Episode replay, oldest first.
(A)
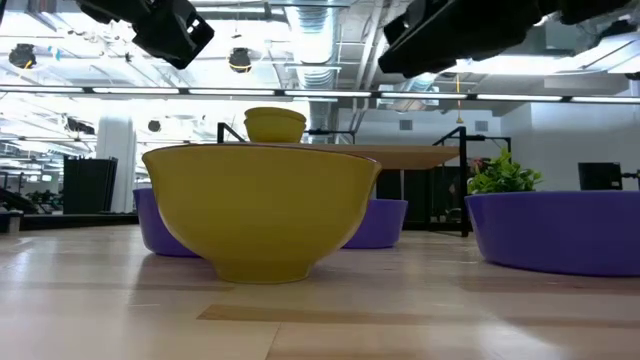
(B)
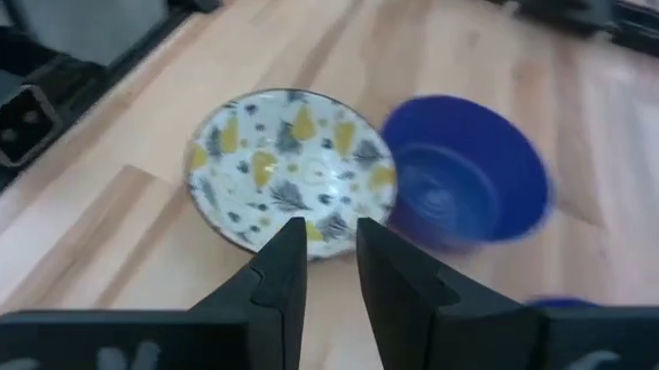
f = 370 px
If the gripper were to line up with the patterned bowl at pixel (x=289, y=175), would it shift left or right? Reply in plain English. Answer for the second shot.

Relative to the end effector, the patterned bowl at pixel (x=289, y=175) falls on the left.

